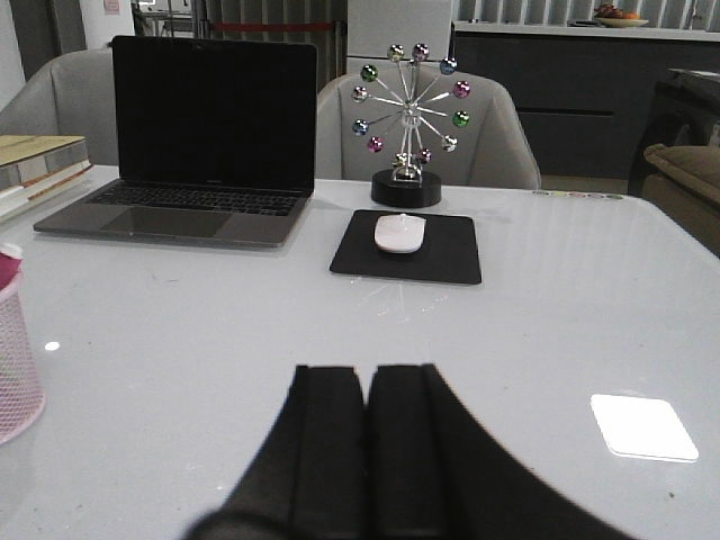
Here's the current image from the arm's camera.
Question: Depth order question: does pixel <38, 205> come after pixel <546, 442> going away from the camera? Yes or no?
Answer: Yes.

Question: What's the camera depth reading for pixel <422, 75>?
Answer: 105.4 centimeters.

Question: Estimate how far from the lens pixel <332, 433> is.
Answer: 9.3 centimeters.

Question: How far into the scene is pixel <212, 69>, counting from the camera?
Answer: 78.7 centimeters.

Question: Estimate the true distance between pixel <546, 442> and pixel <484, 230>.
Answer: 38.3 centimeters.

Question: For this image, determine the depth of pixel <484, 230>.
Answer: 71.5 centimeters.

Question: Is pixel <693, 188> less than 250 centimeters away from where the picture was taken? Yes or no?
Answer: Yes.

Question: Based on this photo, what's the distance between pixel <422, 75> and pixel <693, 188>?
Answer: 75.9 centimeters.

